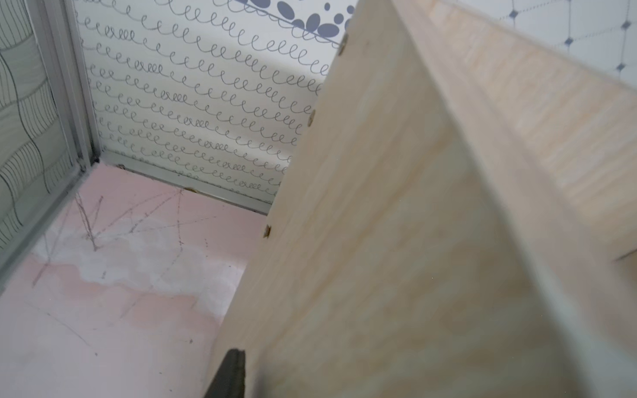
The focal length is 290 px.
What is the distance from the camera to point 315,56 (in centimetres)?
34.5

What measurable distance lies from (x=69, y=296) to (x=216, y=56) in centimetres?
31.3

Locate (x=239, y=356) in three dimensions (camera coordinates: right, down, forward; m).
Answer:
(-0.025, 0.047, 0.089)

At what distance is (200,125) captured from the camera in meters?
0.409

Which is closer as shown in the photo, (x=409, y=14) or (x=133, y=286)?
(x=409, y=14)

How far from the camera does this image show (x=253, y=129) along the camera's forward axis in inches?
16.25

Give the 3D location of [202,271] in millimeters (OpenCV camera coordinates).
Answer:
(-159, 92, 377)

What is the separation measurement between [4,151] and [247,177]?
0.997 ft

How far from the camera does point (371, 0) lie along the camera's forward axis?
0.103 metres

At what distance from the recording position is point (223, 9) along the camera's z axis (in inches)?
12.17

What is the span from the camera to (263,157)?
0.446 metres

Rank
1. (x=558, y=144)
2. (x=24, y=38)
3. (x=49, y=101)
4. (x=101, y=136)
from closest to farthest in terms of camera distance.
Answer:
(x=558, y=144) → (x=24, y=38) → (x=49, y=101) → (x=101, y=136)

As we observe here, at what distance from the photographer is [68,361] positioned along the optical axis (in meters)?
0.265

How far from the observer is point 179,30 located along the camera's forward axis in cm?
32.2

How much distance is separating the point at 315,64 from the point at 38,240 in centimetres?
39.1

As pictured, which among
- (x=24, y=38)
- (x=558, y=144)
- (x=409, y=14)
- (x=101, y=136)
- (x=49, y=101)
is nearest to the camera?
(x=409, y=14)

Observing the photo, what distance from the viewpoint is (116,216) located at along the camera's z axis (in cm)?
36.9

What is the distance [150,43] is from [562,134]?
0.394m

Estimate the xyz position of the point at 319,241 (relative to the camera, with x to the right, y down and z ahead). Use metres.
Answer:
(0.000, 0.012, 0.089)

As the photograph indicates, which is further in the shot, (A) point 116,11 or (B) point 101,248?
(B) point 101,248

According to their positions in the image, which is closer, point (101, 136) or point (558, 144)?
point (558, 144)

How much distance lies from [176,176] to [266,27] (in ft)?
0.886

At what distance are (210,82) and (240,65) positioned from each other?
0.049 metres
